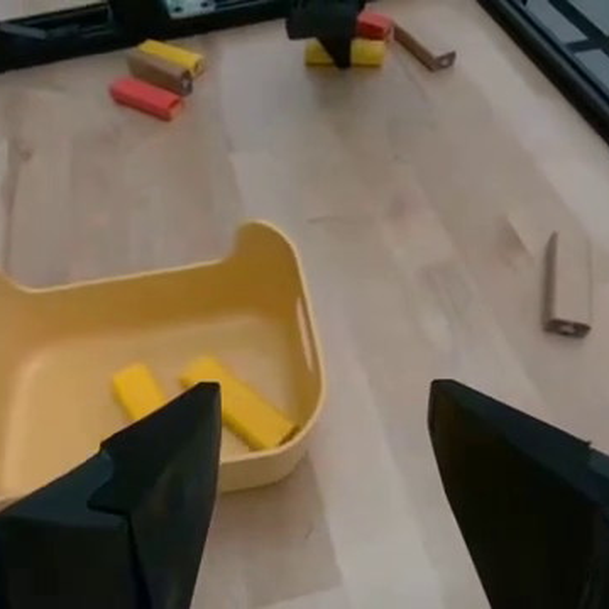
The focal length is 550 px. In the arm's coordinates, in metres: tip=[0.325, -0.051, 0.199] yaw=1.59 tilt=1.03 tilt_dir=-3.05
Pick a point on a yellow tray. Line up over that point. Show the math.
Yellow tray: pixel (10, 411)
Spot straight below the gripper: (347, 595)
Error right in the picture ≈ -0.198 m
Error up in the picture ≈ 0.103 m
Picture right, in the arm's axes = (cos(yaw), sin(yaw)) = (cos(1.59), sin(1.59)) = (-0.019, 1.000)
Picture up, in the arm's axes = (-sin(yaw), cos(yaw)) = (-1.000, -0.019)
Move = error right × picture right + error up × picture up = -0.198 × (-0.019, 1.000) + 0.103 × (-1.000, -0.019) = (-0.099, -0.200) m
Goal = tip + move = (0.325, -0.051) + (-0.099, -0.200) = (0.226, -0.251) m
Length of the move = √((-0.099)² + (-0.200)²) = 0.223 m
Lined up already (within 0.02 m)? 0.223 ≥ 0.02, so no
